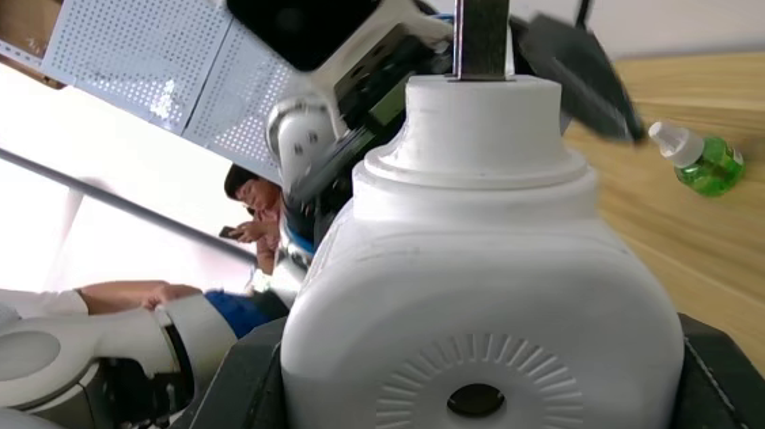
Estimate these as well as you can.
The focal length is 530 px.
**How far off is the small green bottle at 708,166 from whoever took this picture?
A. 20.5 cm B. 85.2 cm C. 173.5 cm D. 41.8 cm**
D. 41.8 cm

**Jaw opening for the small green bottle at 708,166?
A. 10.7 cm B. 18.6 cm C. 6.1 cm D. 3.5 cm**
D. 3.5 cm

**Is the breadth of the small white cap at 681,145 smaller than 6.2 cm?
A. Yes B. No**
A. Yes

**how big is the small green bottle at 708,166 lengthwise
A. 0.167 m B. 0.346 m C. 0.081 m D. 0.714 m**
C. 0.081 m

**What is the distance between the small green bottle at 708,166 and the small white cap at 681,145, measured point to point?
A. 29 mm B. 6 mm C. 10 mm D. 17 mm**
A. 29 mm

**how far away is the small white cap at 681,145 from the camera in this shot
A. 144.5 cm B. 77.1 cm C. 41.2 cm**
C. 41.2 cm

